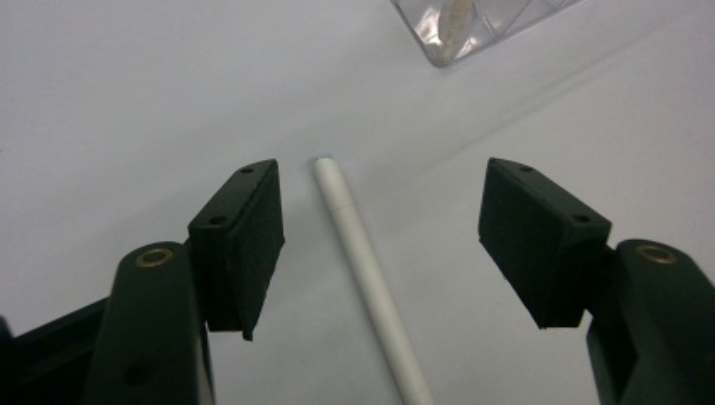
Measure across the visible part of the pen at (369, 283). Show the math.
Physical span ≈ 1.4 cm
Edge pixels: (357, 289), (384, 278)
Span in the image = √((384 - 357)² + (289 - 278)²) = 29 px
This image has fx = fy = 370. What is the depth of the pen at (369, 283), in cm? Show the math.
Depth = focal length × physical span / span in the image = 370 × 1.4 / 29 = 17.9 cm
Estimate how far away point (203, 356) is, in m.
0.06
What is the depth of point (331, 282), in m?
0.18
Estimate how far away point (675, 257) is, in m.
0.07
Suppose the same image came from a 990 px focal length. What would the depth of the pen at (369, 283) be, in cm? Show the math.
Depth = focal length × physical span / span in the image = 990 × 1.4 / 29 = 47.8 cm
